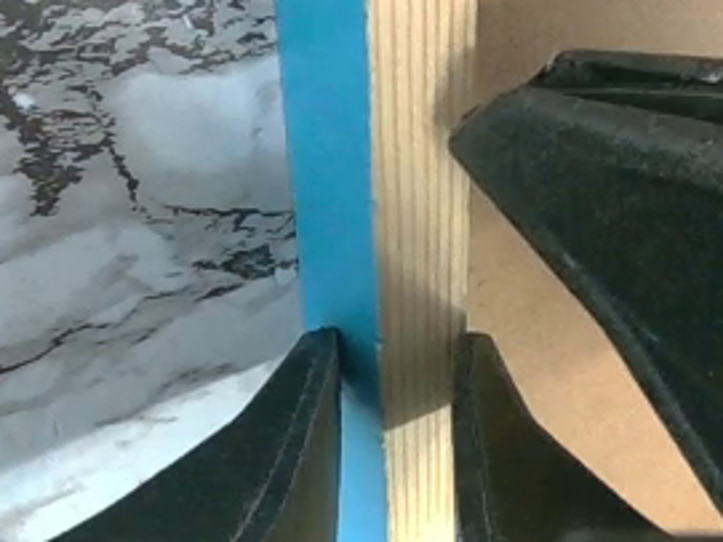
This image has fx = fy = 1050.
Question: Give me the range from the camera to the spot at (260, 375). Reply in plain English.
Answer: Along the camera's viewing axis, the spot at (260, 375) is 0.157 m out.

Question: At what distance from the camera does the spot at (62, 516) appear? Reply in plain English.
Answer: Measured from the camera, the spot at (62, 516) is 0.150 m away.

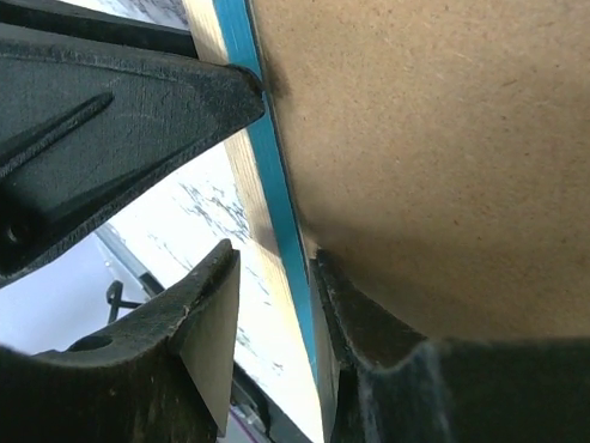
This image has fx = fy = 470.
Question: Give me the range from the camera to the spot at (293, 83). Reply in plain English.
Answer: Along the camera's viewing axis, the spot at (293, 83) is 0.114 m out.

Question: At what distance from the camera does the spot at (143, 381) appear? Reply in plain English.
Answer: Measured from the camera, the spot at (143, 381) is 0.055 m away.

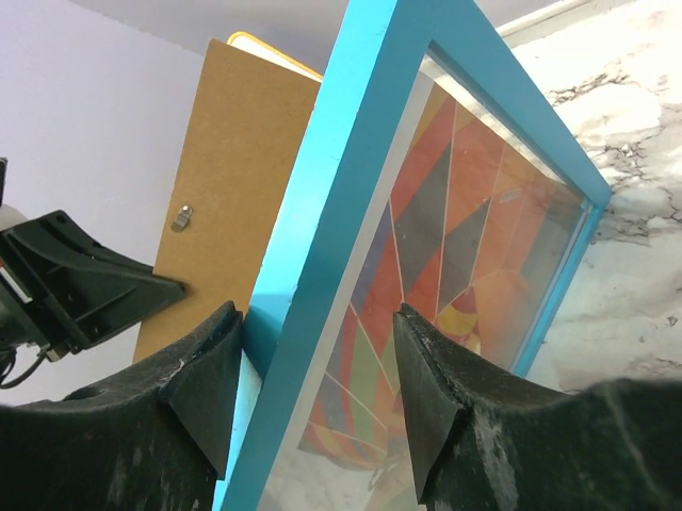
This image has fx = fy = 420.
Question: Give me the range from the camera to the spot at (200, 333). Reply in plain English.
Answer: Along the camera's viewing axis, the spot at (200, 333) is 0.108 m out.

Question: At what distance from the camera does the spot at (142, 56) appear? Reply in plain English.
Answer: Measured from the camera, the spot at (142, 56) is 0.716 m away.

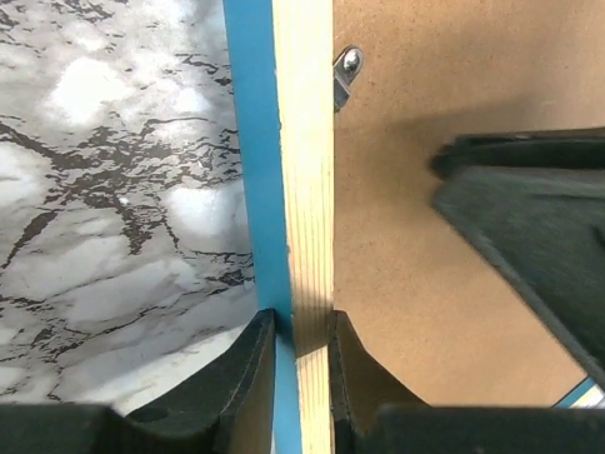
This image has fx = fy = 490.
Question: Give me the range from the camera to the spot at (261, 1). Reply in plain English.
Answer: Along the camera's viewing axis, the spot at (261, 1) is 0.099 m out.

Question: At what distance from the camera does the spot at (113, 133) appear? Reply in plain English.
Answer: Measured from the camera, the spot at (113, 133) is 0.108 m away.

